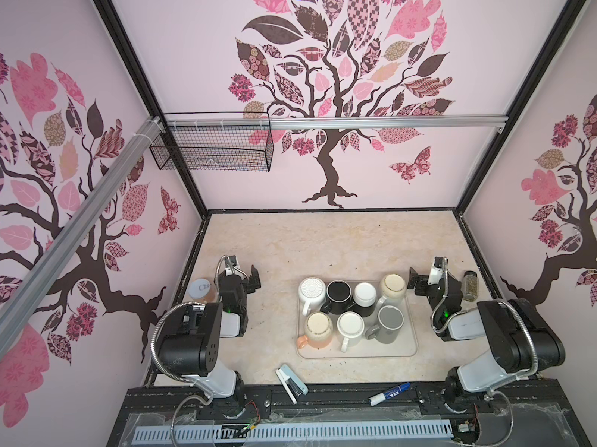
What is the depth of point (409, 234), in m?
1.164
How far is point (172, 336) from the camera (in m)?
0.474
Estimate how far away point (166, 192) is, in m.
0.989
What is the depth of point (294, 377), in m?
0.775
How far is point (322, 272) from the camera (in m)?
1.030
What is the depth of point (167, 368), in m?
0.453
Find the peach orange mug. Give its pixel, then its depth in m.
(319, 325), 0.801 m
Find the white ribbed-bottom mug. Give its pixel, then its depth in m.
(312, 291), 0.879 m
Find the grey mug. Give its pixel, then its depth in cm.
(391, 319), 79.2 cm
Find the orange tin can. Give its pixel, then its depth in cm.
(203, 290), 91.8 cm
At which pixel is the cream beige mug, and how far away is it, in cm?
(392, 286), 88.9 cm
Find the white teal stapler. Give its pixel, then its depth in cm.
(295, 387), 76.2 cm
